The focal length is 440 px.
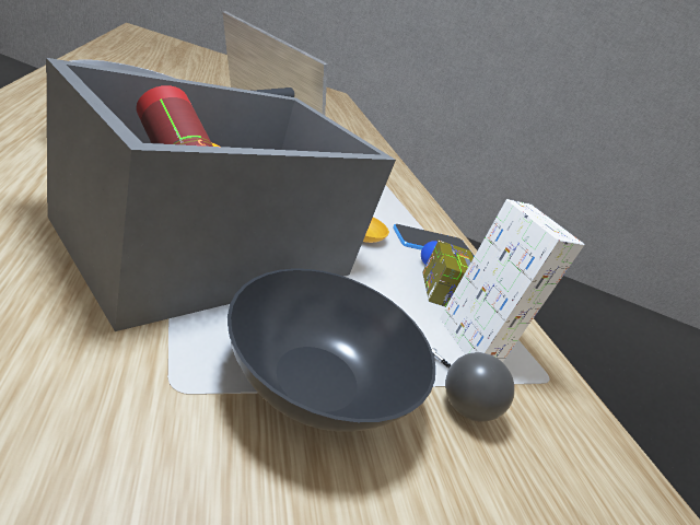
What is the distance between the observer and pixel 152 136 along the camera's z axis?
40.8cm

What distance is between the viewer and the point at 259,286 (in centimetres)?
41.5

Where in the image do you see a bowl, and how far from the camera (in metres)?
[329, 350], 0.448 metres

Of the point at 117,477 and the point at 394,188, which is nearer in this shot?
the point at 117,477

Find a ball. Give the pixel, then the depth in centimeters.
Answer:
(479,386), 40.4 centimeters

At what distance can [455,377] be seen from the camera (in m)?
0.421

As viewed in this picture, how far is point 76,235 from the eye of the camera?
420mm

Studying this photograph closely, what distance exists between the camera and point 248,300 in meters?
0.402

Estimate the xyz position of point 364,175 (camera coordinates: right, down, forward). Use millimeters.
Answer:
(17, -98, 492)

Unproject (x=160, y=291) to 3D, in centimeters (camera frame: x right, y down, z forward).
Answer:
(-17.0, 2.6, 39.0)

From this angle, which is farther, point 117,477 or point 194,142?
point 194,142

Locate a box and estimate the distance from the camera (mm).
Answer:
(509, 280), 478 mm

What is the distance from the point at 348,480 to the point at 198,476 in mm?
112

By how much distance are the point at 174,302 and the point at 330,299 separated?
155 mm

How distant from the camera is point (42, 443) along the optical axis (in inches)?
11.30

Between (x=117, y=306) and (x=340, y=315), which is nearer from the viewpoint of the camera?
(x=117, y=306)

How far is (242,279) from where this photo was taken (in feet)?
1.491

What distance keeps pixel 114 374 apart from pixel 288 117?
407mm

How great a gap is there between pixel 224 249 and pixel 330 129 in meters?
0.238

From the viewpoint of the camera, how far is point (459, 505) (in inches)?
13.89
